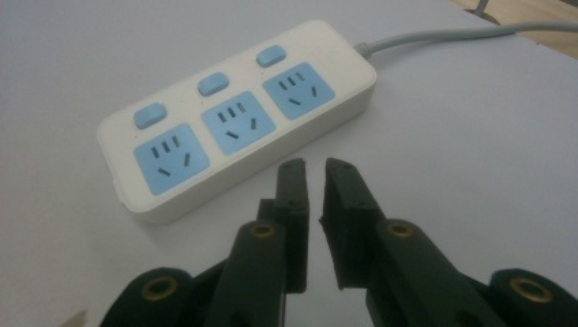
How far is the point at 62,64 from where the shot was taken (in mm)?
236

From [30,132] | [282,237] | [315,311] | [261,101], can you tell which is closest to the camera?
[282,237]

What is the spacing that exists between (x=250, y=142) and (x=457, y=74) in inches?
6.68

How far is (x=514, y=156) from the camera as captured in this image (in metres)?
0.193

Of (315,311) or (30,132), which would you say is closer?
(315,311)

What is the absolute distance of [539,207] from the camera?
17.8cm

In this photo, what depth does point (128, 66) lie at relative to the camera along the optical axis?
0.768 feet

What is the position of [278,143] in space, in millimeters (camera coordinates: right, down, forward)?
(-6, -11, 175)

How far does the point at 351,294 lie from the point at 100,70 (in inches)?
9.64

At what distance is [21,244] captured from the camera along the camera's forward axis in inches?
6.91

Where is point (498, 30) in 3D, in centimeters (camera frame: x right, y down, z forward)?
(17.0, -10.7, 23.8)

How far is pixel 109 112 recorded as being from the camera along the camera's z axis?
0.215 m

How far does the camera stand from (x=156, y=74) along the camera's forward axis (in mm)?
230

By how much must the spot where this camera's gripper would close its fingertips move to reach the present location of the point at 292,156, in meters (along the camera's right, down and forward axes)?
(-0.006, -0.011, 0.083)

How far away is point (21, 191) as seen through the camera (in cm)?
19.0

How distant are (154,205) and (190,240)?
3.4cm

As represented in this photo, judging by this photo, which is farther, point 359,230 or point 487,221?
point 487,221

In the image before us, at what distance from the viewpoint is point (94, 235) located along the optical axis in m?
0.177

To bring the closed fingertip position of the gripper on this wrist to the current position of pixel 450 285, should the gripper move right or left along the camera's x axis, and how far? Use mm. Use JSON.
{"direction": "right", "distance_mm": 20}

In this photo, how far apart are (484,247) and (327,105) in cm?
12.2

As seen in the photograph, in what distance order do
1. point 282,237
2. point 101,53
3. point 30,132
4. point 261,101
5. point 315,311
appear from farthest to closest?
1. point 101,53
2. point 30,132
3. point 261,101
4. point 315,311
5. point 282,237

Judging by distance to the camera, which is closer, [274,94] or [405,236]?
[405,236]

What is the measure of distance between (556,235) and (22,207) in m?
0.324

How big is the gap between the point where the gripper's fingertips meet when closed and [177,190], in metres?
0.081

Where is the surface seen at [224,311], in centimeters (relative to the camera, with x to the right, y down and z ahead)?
(-1.0, 2.4, 4.7)

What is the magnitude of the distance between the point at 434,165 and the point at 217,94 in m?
0.145

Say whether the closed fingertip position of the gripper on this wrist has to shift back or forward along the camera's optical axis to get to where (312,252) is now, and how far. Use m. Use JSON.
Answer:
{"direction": "forward", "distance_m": 0.057}
